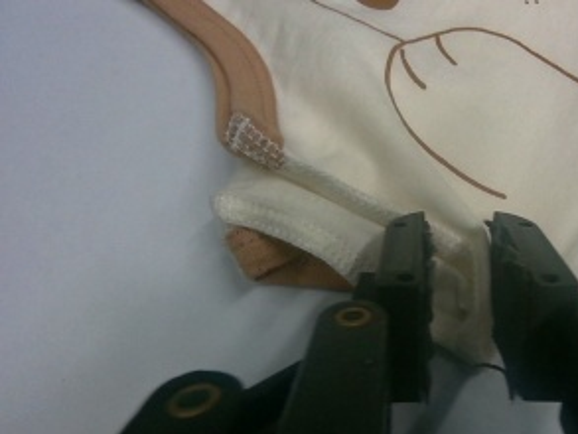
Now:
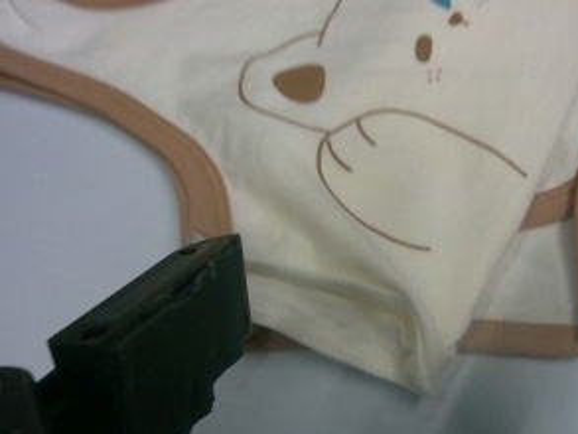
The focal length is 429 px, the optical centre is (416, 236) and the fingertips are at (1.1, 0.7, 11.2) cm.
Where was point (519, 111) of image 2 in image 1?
out of view
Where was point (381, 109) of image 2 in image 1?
[467, 27]
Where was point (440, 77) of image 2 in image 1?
[539, 0]
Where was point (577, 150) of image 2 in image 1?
out of view
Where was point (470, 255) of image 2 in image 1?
[555, 209]
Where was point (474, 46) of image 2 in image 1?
out of view
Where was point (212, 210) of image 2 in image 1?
[257, 110]
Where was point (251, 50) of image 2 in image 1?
out of view
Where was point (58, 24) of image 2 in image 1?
out of view
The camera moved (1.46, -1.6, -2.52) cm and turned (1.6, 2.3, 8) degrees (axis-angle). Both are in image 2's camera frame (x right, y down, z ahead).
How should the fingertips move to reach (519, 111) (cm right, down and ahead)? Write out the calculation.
Match in image 1: out of view, so can't triangulate
Depth ~ 16.9 cm
Right of the camera = (x - centre x) * depth / focal length = (519 - 416) * 16.9 / 429 = 4.1 cm
Down from the camera = (y - centre y) * depth / focal length = (111 - 236) * 16.9 / 429 = -4.9 cm
Offset = (right, down, depth) - fingertips = (4.1, -4.9, 16.9) - (1.1, 0.7, 11.2) = (3.0, -5.6, 5.7) cm
Between the fingers? no
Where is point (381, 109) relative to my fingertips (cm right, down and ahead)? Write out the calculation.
Match in image 1: (467, 27)
Lens distortion: small
Without the rotation = (467, 27) rotated by (-1.6, -2.3, -8) degrees = (421, 38)
Parallax in y = 38 - 109 = -71 px
Pixels from centre = 38 - 236 = -198 px
Depth = (focal length * move down - pixels from centre * move ahead) / parallax = (429 * (-1.6) - (-198) * (-2.52)) / (-71) = (-686.4 - 498.96) / (-71) = -1185.36 / (-71) = 16.7 cm
Right of the camera = (x - centre x) * depth / focal length = (381 - 416) * 16.7 / 429 = -1.4 cm
Down from the camera = (y - centre y) * depth / focal length = (109 - 236) * 16.7 / 429 = -4.9 cm
Offset = (right, down, depth) - fingertips = (-1.4, -4.9, 16.7) - (1.1, 0.7, 11.2) = (-2.5, -5.6, 5.5) cm
Between the fingers? no
